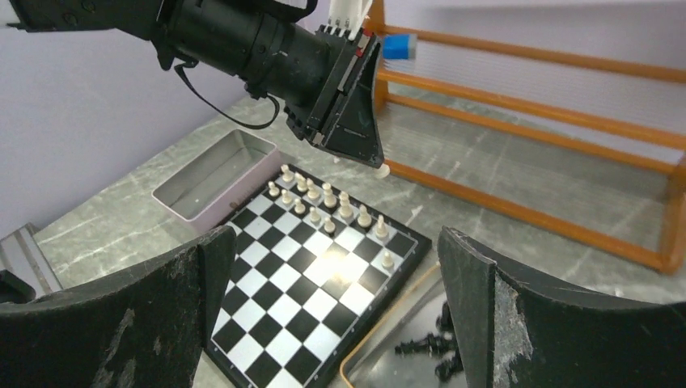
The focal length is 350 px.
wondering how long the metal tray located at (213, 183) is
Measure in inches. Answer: approx. 7.8 in
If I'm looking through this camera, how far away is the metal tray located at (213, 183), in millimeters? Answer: approx. 620 mm
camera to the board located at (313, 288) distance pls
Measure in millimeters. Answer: approx. 445 mm
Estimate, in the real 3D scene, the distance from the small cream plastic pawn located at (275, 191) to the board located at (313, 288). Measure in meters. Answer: approx. 0.185 m
